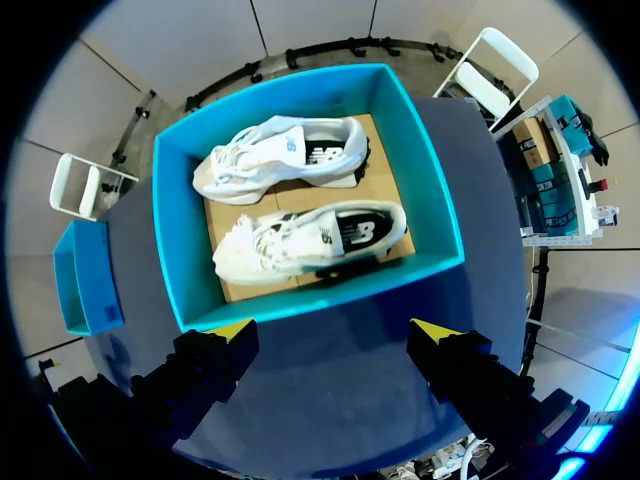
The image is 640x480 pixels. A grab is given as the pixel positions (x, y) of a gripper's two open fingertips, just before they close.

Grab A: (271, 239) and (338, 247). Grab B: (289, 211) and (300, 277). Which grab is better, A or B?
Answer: B

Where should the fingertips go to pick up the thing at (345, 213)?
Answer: [[302, 209], [307, 277]]

